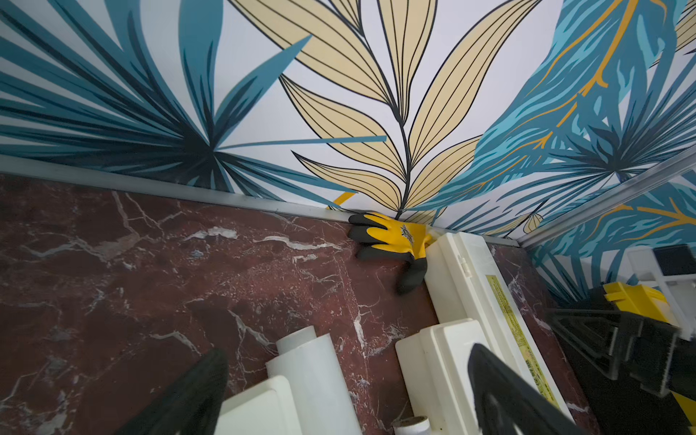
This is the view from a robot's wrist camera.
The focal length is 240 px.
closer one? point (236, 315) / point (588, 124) Point (236, 315)
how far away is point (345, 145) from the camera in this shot 33.5 centimeters
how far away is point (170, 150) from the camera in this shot 28.6 centimeters
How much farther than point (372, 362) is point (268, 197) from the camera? 7.0 centimeters
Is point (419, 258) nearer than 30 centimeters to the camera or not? No
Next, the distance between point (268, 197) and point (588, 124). 55.0 centimeters
